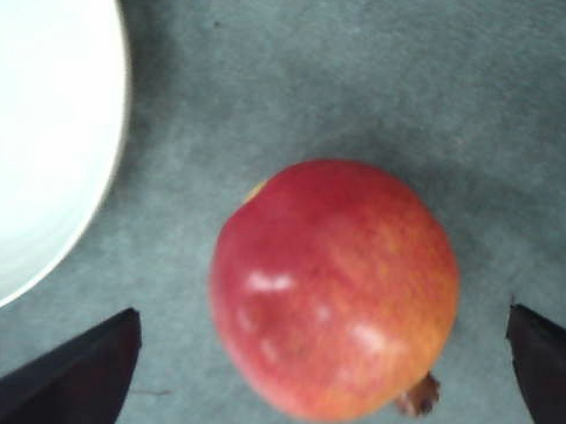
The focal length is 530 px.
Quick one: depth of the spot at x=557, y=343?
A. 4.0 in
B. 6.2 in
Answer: A
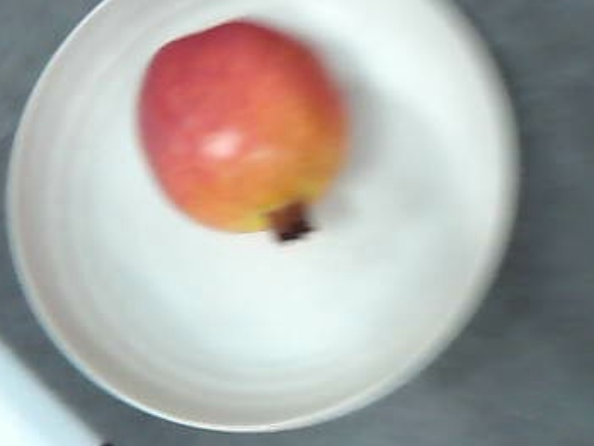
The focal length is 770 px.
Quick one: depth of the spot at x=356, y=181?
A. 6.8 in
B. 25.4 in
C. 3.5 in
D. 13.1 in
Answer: D
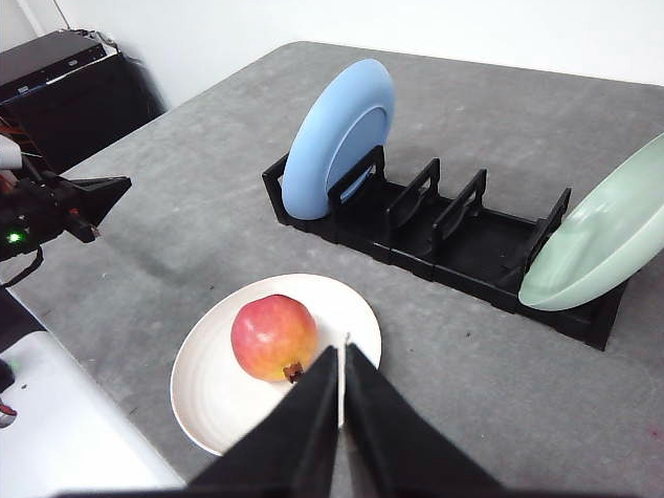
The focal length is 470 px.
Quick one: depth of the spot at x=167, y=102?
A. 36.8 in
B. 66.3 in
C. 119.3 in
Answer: B
